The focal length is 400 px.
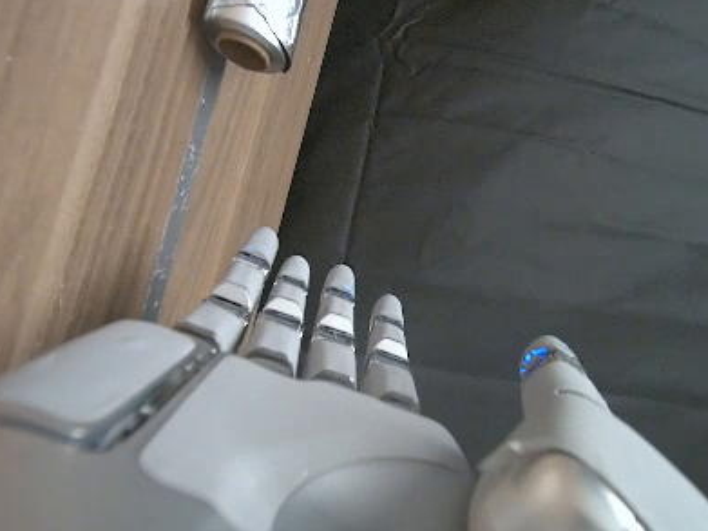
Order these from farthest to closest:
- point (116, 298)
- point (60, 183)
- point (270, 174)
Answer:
point (270, 174) → point (116, 298) → point (60, 183)

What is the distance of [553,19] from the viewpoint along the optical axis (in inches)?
21.51

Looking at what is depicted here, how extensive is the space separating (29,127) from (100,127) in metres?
0.032

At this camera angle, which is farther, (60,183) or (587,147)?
(587,147)

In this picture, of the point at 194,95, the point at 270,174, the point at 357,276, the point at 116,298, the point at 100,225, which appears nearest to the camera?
the point at 100,225

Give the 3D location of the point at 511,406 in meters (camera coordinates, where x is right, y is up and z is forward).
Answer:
(0.196, -0.162, 0.480)

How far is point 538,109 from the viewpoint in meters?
0.527

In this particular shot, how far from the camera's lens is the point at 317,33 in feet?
1.546

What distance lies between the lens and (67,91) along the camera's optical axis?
0.479 ft

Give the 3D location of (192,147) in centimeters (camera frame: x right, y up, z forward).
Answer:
(-9.2, 6.2, 24.0)

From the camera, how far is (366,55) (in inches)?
21.96

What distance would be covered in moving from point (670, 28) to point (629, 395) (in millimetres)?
460

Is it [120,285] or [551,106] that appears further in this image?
[551,106]

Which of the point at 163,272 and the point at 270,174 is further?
the point at 270,174

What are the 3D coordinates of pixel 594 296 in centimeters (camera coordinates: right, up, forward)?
(30.9, -3.7, 49.8)

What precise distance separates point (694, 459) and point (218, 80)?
26.26 inches

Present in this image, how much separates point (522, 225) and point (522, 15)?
0.873ft

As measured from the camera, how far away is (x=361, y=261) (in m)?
0.503

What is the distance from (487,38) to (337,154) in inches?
9.77

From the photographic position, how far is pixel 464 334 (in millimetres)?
488

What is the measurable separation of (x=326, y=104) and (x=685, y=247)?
1.650 feet

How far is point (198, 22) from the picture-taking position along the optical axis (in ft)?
0.715

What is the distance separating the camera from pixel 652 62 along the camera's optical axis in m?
0.536
